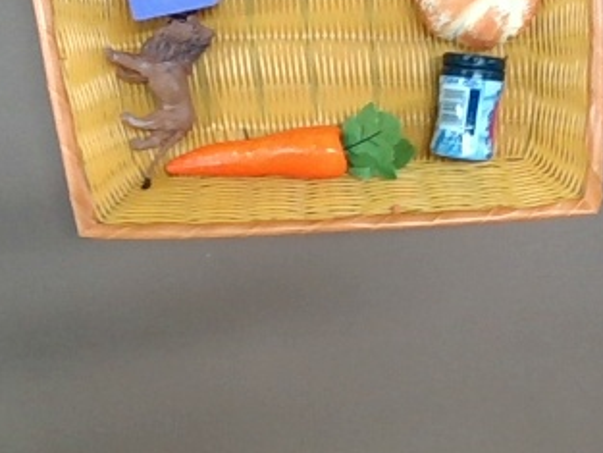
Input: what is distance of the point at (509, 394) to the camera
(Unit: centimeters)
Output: Roughly 64.5 centimeters from the viewpoint.
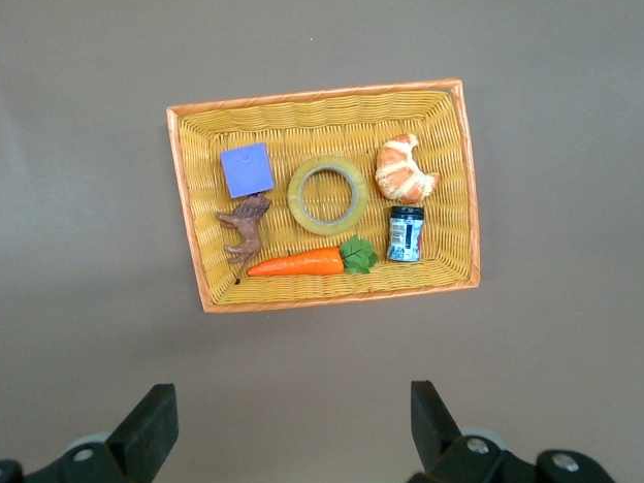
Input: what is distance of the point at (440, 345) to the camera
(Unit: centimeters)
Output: Roughly 63.2 centimeters from the viewpoint.
